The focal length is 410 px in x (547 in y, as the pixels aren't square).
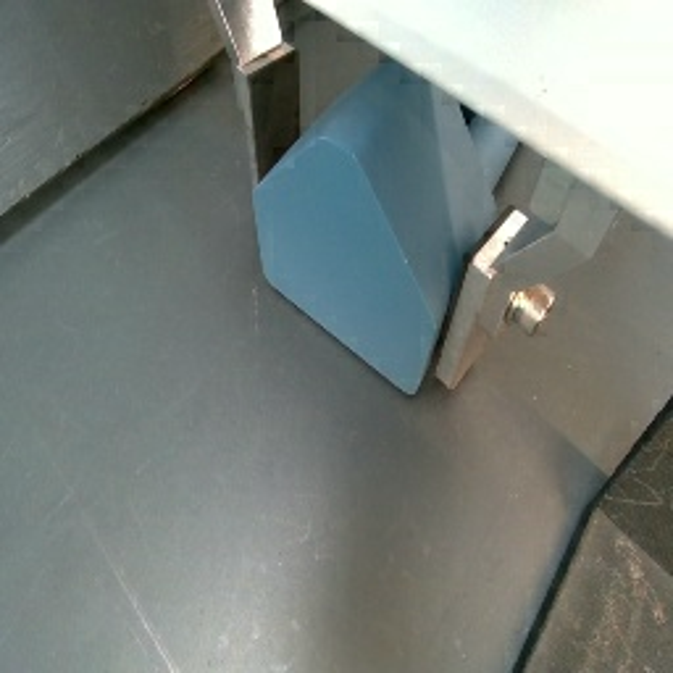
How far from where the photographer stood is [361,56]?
8.13 inches

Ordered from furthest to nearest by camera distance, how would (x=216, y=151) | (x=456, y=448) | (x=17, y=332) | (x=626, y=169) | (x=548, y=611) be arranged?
(x=216, y=151) → (x=17, y=332) → (x=456, y=448) → (x=548, y=611) → (x=626, y=169)

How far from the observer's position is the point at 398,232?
0.324 ft

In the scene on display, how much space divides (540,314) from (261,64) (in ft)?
0.360

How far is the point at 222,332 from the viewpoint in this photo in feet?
0.482

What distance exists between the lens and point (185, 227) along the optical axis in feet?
0.545

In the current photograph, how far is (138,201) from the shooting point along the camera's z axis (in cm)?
17.3

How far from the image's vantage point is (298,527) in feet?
0.396

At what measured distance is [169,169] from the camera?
0.588 ft

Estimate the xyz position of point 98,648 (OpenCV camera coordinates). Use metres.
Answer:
(-0.062, 0.063, 0.110)

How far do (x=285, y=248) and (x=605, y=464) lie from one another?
111 millimetres

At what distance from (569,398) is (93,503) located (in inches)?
6.02

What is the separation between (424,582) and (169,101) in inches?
7.50

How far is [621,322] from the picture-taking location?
14.5 cm

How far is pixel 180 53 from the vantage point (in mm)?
187

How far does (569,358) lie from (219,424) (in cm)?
11.9

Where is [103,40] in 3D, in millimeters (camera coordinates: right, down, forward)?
(-95, -94, 172)

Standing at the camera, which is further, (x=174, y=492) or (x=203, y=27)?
(x=203, y=27)

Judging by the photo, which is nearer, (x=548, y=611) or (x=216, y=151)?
(x=548, y=611)

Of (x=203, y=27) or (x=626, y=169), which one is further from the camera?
(x=203, y=27)

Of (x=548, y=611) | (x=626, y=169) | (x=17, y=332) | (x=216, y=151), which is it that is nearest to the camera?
(x=626, y=169)

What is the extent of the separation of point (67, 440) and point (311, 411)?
0.080 metres

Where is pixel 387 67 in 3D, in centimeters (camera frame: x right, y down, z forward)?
(1.5, -5.3, 10.7)
